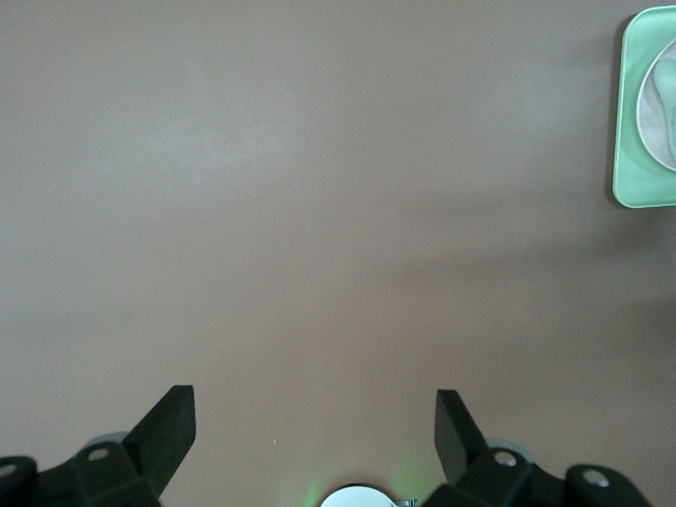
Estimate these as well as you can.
The spot at pixel column 259, row 166 appears at a camera distance of 60.1 centimetres.
The spot at pixel column 543, row 368 appears at a camera distance of 66.1 centimetres.
The spot at pixel column 398, row 203 appears at a camera distance of 60.9 centimetres.
The spot at pixel column 448, row 456 appears at a camera distance of 13.2 centimetres.
The spot at pixel column 536, row 476 appears at a camera distance of 10.3 centimetres.
The spot at pixel column 247, row 225 appears at a camera distance of 62.0 centimetres.
The scene depth at the spot at pixel column 390, row 217 is 61.4 centimetres.
The spot at pixel column 543, row 368 and the spot at pixel column 536, row 476 are 63.6 centimetres apart.
